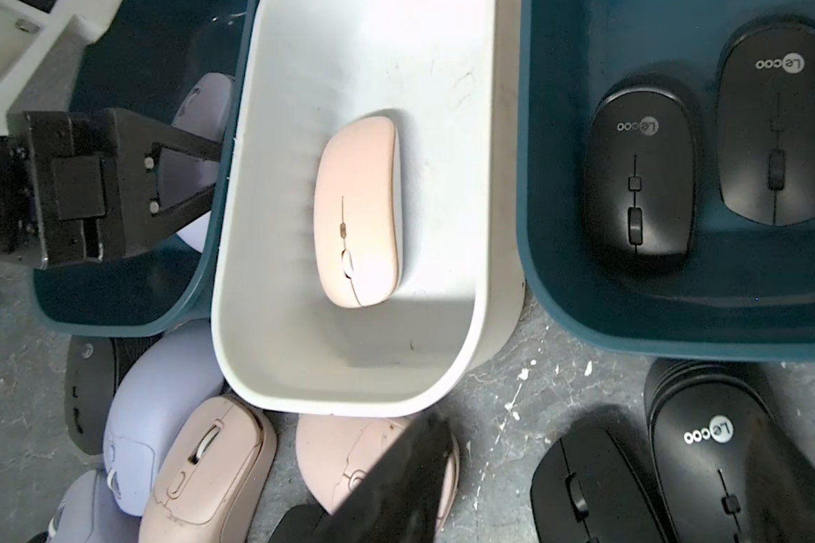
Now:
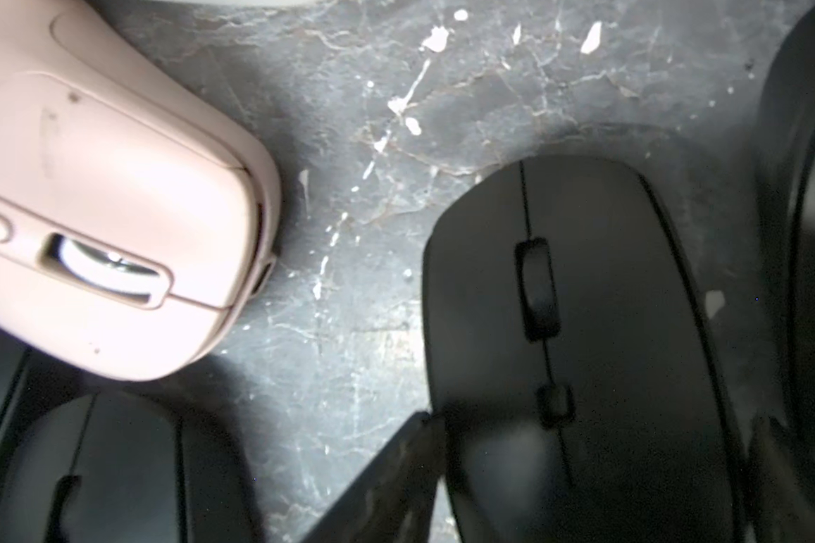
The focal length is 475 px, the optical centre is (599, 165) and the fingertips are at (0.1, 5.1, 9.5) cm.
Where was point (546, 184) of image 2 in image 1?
[573, 444]
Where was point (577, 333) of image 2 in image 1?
[595, 512]
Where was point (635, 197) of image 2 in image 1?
[610, 446]
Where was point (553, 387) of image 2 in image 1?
[591, 541]
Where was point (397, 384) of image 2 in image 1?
out of view
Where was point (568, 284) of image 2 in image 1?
[587, 490]
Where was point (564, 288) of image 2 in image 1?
[587, 493]
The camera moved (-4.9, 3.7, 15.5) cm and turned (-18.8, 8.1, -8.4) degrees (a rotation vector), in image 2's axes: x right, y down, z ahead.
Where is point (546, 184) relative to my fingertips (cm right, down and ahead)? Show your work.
In image 1: (573, 444)
Lens distortion: small, but non-square pixels can throw off triangulation
Depth ≈ 9.6 cm
Right of the camera = (x − centre x) × depth / focal length = (546 − 599) × 9.6 / 475 = -1.1 cm
Down from the camera = (y − centre y) × depth / focal length = (184 − 165) × 9.6 / 475 = 0.4 cm
Offset = (right, down, depth) − fingertips = (-1.1, 0.4, 9.6) − (0.1, 5.1, 9.5) = (-1.2, -4.7, 0.1) cm
Between the fingers? no
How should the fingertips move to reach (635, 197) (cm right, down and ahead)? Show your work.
In image 1: (610, 446)
Lens distortion: small
With the camera's turn undone = (610, 446) rotated by (18.8, -8.1, 8.4) degrees = (519, 261)
Shift in x = 519 − 635 = -116 px
Pixels from centre = 519 − 599 = -80 px
Depth = (focal length × move right − pixels from centre × move ahead) / shift = (475 × (-4.9) − (-80) × 15.5) / (-116) = (-2327.5 − (-1240)) / (-116) = -1087.5 / (-116) = 9.4 cm
Right of the camera = (x − centre x) × depth / focal length = (635 − 599) × 9.4 / 475 = 0.7 cm
Down from the camera = (y − centre y) × depth / focal length = (197 − 165) × 9.4 / 475 = 0.6 cm
Offset = (right, down, depth) − fingertips = (0.7, 0.6, 9.4) − (0.1, 5.1, 9.5) = (0.6, -4.5, -0.1) cm
Between the fingers? no
